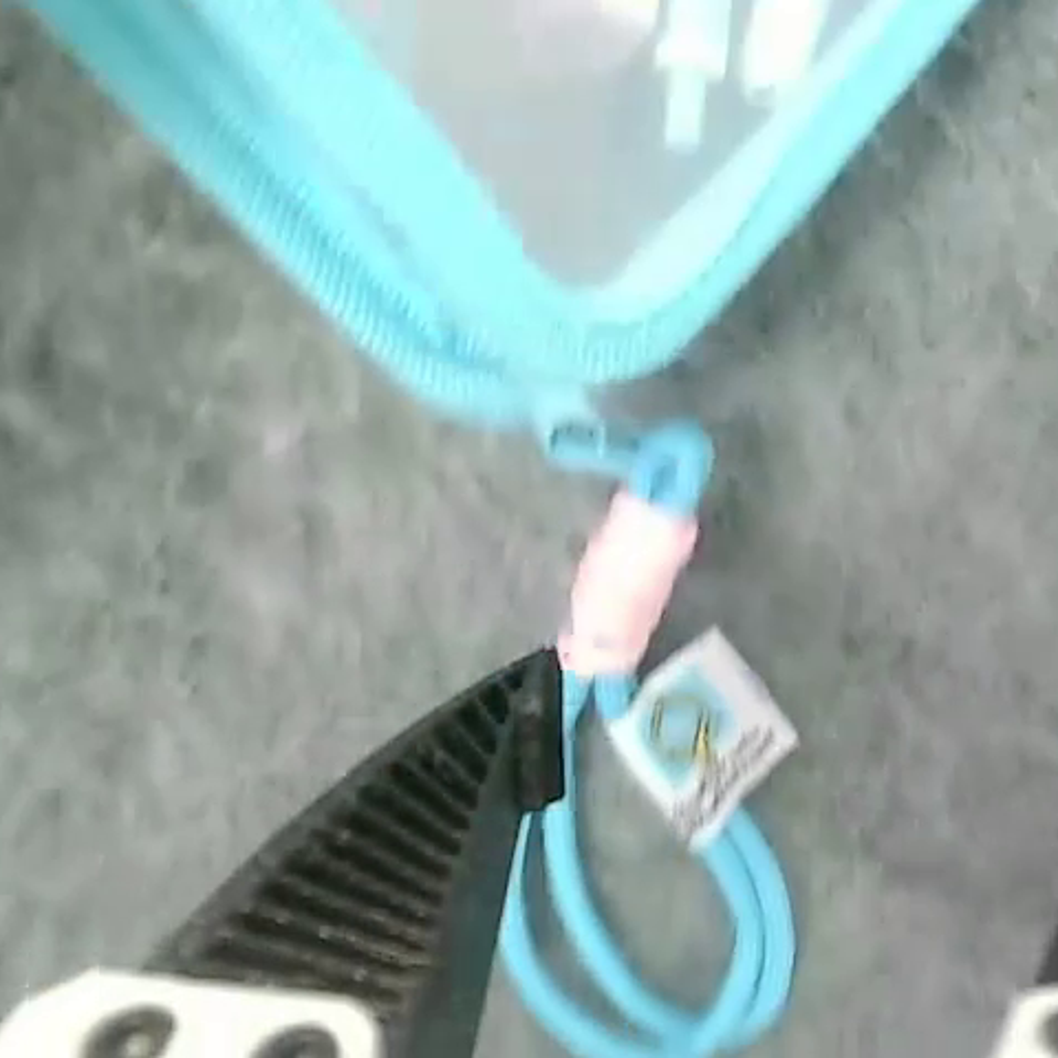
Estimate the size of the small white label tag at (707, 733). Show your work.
True size ≈ 3.0 cm
Edge pixels: (643, 786), (765, 688)
Size in the image = √((765 - 643)² + (786 - 688)²) = 156 px
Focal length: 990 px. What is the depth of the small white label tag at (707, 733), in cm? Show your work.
Depth = focal length · true size / size in the image = 990 · 3.0 / 156 = 19.0 cm
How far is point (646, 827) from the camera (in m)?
0.19
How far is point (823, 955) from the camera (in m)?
0.20
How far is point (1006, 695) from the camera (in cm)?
19.9
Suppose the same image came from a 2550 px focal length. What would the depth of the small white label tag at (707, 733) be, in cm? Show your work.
Depth = focal length · true size / size in the image = 2550 · 3.0 / 156 = 49.0 cm
